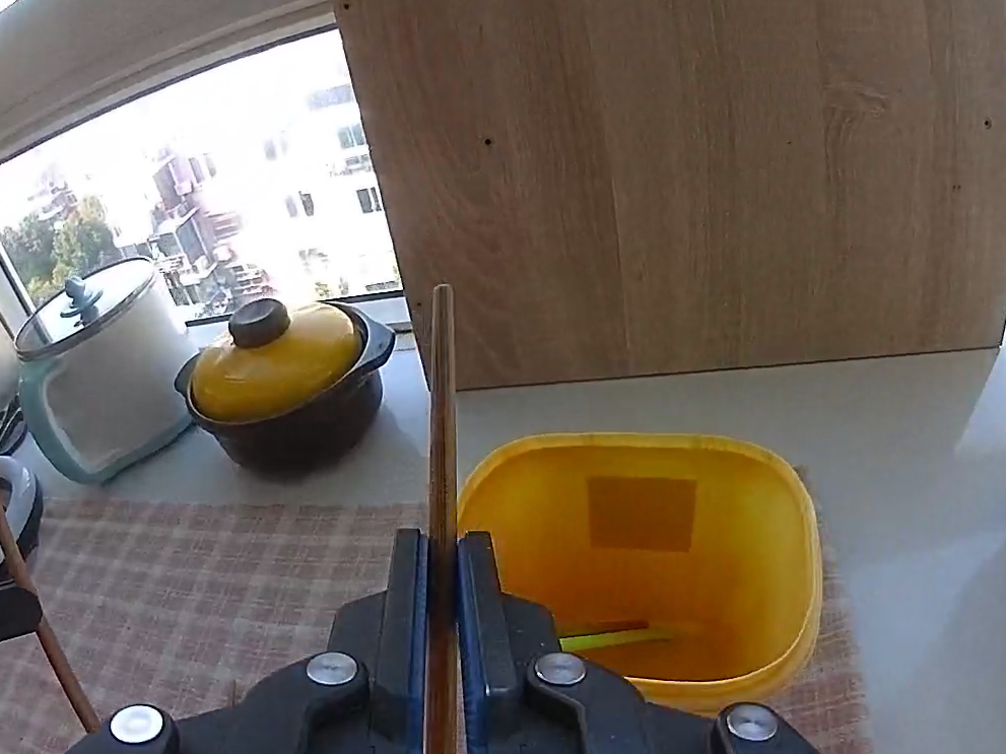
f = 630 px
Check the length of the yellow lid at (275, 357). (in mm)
Probably 142 millimeters.
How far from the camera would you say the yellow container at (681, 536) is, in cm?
Roughly 27.4 centimeters from the viewpoint.
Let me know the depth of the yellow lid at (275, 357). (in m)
Around 0.468 meters.
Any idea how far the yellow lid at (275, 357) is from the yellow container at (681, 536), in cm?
32.0 centimeters
